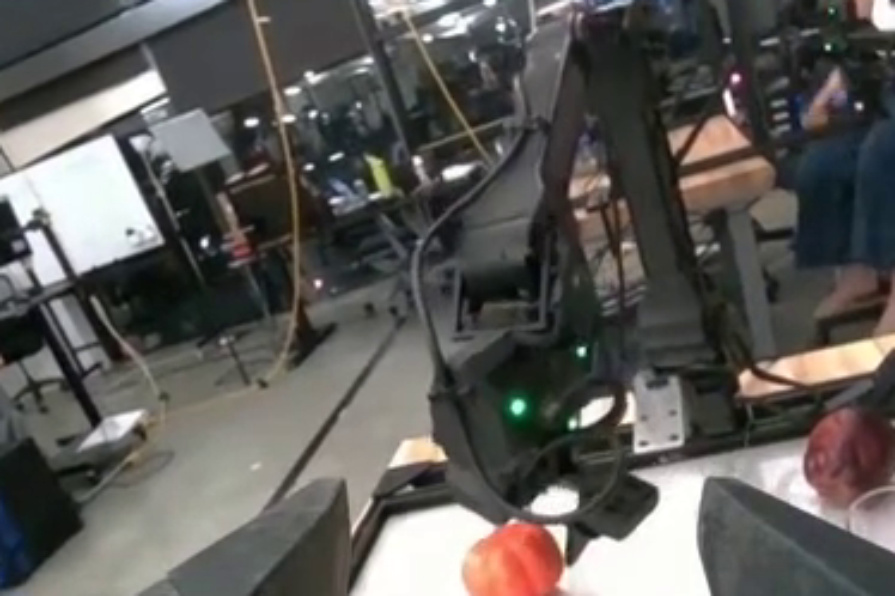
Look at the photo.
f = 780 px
what is distance of the red fruit at (853, 458) to the camera
Tell me briefly. Roughly 59.8 centimeters.
I'd like to know the width of the red fruit at (853, 458). Tell me briefly. 7.4 centimeters
